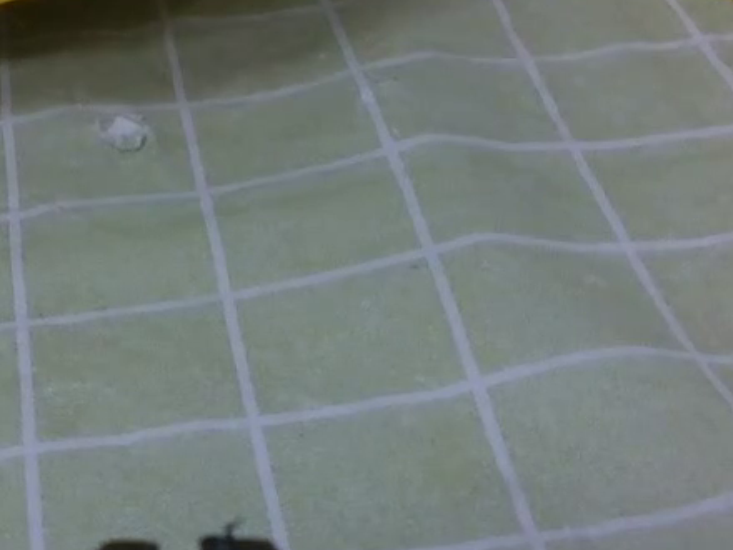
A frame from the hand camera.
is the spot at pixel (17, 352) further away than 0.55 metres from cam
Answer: no
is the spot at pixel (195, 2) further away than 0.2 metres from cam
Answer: yes
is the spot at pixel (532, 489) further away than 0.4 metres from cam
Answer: no
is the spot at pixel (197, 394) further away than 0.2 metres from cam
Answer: yes
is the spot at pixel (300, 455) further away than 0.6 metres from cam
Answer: no
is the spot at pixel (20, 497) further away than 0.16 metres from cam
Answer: yes
